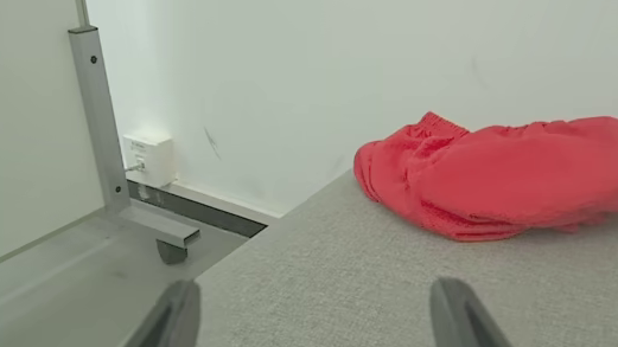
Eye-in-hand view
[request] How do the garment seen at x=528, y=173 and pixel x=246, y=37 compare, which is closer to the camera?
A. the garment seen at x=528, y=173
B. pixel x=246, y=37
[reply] A
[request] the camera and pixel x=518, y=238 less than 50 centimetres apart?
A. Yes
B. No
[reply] A
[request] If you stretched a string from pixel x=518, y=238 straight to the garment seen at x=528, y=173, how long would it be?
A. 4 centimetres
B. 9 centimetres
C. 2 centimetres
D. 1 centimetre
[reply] A
